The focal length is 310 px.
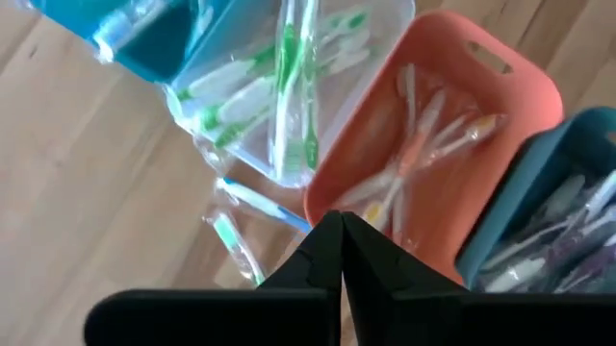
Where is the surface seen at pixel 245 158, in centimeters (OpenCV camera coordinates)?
(-4.9, -1.3, 23.7)

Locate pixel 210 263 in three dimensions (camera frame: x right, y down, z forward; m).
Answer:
(-0.096, 0.085, 0.297)

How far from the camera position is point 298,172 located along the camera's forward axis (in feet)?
0.727

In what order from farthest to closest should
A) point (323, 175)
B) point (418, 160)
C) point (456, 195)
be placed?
point (456, 195) > point (418, 160) > point (323, 175)

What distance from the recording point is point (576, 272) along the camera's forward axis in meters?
0.286

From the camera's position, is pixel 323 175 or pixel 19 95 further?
pixel 19 95

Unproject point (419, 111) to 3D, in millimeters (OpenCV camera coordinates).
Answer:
(105, -62, 300)

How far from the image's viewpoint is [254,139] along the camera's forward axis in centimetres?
23.9

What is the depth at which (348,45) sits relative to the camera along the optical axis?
0.280 meters

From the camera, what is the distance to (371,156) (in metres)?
0.309

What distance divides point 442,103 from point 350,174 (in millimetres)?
111

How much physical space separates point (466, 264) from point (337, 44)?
217 millimetres

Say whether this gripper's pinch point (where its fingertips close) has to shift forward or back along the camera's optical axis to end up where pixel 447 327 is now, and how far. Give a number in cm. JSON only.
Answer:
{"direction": "back", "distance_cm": 7.2}

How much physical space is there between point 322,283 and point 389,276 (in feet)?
0.045

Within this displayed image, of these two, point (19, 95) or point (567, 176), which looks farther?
point (567, 176)

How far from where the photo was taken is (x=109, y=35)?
217 millimetres

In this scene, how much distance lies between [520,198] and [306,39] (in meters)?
0.206

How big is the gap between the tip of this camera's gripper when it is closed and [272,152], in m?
0.130

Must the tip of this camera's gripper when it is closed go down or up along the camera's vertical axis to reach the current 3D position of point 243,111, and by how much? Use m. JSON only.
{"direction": "up", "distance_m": 0.068}

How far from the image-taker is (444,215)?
0.300 metres

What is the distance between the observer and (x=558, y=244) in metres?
0.281

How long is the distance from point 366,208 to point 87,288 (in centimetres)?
26.8

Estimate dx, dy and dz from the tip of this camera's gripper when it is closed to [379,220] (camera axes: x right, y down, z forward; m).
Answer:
(0.042, 0.015, 0.126)

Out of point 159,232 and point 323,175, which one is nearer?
point 323,175

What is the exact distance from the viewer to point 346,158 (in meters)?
0.304

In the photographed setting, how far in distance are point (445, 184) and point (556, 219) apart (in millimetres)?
110

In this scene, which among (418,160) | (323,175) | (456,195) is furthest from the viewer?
(456,195)
